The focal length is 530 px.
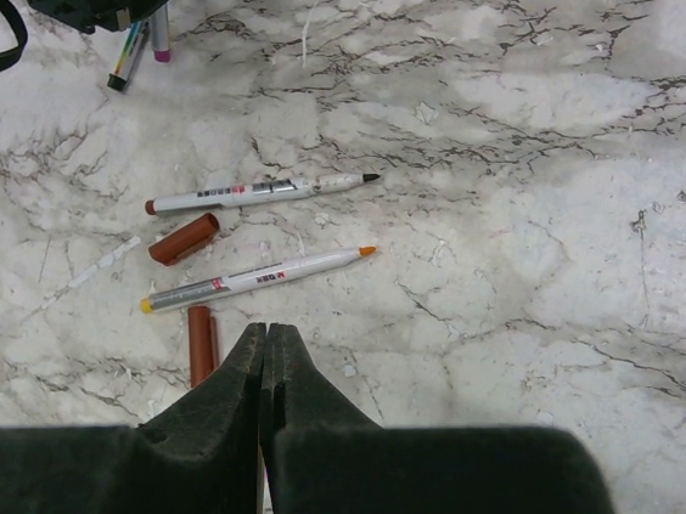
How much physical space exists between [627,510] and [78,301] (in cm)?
29.7

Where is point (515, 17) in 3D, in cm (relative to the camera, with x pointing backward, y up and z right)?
(-23.9, 10.5, 7.4)

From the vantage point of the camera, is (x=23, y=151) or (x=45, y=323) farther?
(x=23, y=151)

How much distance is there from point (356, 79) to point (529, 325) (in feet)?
0.462

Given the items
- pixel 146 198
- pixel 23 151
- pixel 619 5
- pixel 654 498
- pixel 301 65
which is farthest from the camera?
pixel 23 151

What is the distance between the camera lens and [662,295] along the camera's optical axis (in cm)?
20.4

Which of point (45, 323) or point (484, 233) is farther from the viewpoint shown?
point (45, 323)

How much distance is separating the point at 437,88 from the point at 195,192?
0.133 metres

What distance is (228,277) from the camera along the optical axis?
0.862 ft

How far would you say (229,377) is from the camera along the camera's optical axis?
98 mm

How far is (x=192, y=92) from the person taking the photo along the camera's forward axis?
0.301 m

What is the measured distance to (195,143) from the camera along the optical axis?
29.4cm

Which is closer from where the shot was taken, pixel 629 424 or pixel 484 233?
pixel 629 424

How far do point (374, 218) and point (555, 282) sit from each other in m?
0.082

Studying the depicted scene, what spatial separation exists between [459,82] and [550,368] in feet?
0.426

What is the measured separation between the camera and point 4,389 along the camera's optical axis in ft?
1.066

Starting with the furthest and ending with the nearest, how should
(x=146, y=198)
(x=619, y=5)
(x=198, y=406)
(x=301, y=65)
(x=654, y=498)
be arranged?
(x=146, y=198), (x=301, y=65), (x=619, y=5), (x=654, y=498), (x=198, y=406)

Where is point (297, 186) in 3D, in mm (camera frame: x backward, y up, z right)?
(-257, 34, -23)

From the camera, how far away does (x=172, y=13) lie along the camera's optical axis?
0.316 metres

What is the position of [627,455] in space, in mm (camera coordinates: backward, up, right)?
(-200, -73, 103)

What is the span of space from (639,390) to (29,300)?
1.112ft

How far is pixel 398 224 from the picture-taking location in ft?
0.802

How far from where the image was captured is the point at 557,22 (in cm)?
23.2
